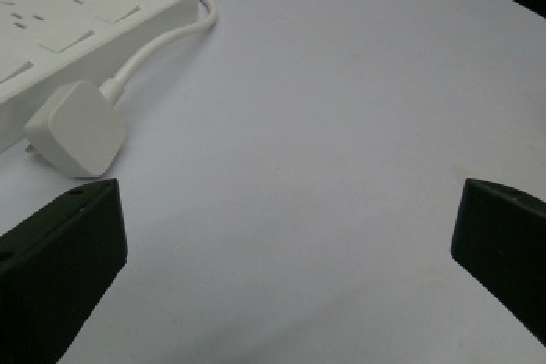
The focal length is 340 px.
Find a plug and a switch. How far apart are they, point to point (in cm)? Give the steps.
Plug: at (75, 128), depth: about 14.7 cm
Switch: at (8, 66), depth: about 16.7 cm
Difference in the image plane: about 5.6 cm
Depth difference = 16.7 - 14.7 = 2.0 cm
Distance = sqrt(difference in the image plane^2 + depth difference^2) = sqrt(5.6^2 + 2.0^2) = 5.9 cm
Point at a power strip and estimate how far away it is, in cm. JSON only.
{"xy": [17, 47], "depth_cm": 17.9}
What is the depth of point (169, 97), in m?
0.213
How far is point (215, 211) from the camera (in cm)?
16.6
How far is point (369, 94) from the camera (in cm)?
25.9
